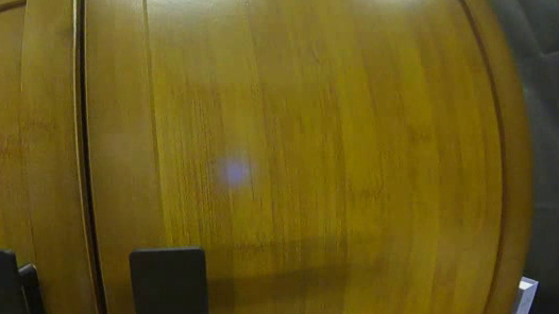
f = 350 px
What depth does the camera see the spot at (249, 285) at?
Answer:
15.9 cm.
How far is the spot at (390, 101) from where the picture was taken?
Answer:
17.8 cm.
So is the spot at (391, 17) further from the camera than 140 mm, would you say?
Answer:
Yes.
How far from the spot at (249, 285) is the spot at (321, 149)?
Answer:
8.4 cm.
